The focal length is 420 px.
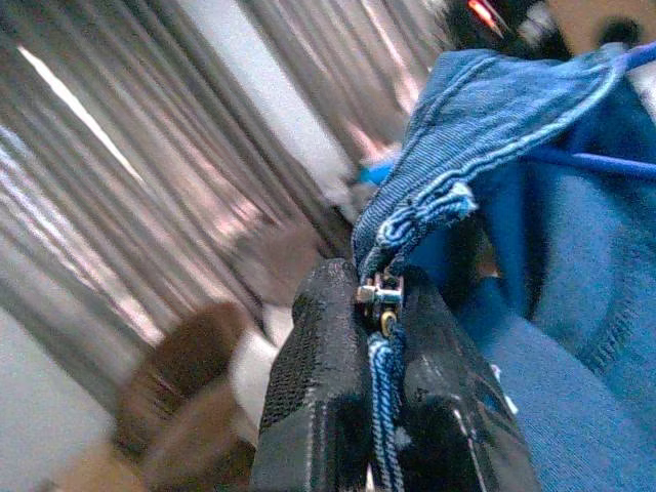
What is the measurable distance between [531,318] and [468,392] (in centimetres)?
6.4

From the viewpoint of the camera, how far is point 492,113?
0.326 ft

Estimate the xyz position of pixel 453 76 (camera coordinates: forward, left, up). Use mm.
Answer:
(110, -32, 45)

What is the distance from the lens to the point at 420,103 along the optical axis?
0.11m

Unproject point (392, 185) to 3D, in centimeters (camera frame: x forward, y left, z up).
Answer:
(8.9, -1.3, 1.3)

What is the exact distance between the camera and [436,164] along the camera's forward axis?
89 millimetres

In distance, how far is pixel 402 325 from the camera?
0.07 metres

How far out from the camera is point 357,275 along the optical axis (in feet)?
0.27

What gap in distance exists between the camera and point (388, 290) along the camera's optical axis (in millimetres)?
76

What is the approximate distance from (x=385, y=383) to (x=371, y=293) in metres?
0.02

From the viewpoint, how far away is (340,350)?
0.06 metres

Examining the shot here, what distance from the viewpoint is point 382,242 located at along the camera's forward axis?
0.08 meters

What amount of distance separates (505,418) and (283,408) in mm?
32

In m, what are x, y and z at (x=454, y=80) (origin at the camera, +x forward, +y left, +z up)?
(0.108, -0.032, 0.043)

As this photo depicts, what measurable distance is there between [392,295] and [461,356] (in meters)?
0.02

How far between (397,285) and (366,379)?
2.2cm

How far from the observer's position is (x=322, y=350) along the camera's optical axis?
64 mm
